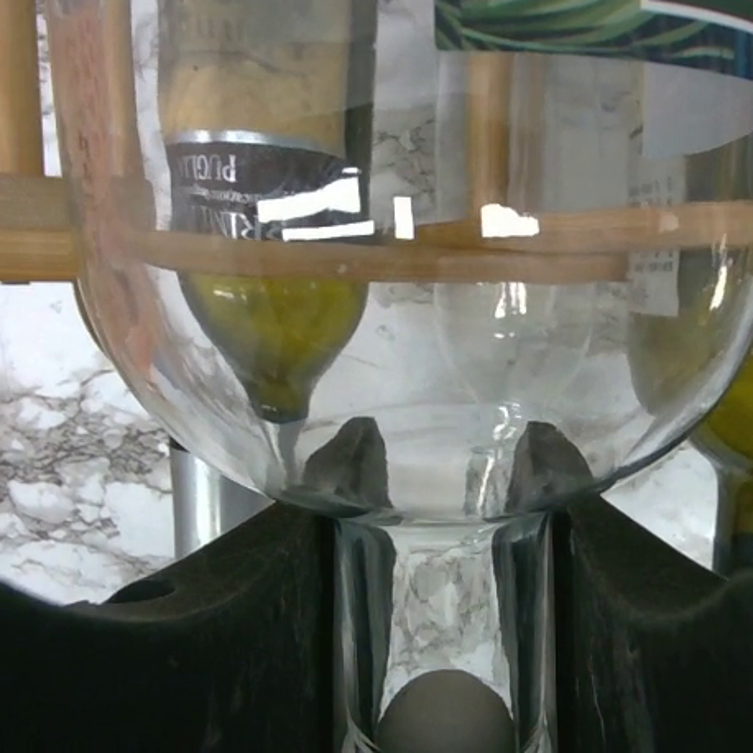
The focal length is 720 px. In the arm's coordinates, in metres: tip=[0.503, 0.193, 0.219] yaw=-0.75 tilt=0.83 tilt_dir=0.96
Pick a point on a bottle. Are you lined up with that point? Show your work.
Bottle: at (260, 91)
Where the gripper would land if it went straight down: (535, 378)
Error right in the image ≈ -0.005 m
Error up in the image ≈ 0.051 m
Image right, in the arm's axes = (cos(yaw), sin(yaw)) = (cos(-0.75), sin(-0.75)) = (0.732, -0.682)
Image up, in the arm's axes = (-sin(yaw), cos(yaw)) = (0.682, 0.732)
Move = error right * image right + error up * image up = -0.005 * (0.732, -0.682) + 0.051 * (0.682, 0.732) = (0.031, 0.041) m
Target = tip + move = (0.503, 0.193) + (0.031, 0.041) = (0.534, 0.234) m
Distance to move = sqrt(0.031^2 + 0.041^2) = 0.051 m
Lined up (within 0.02 m)? 0.051 >= 0.02, so no
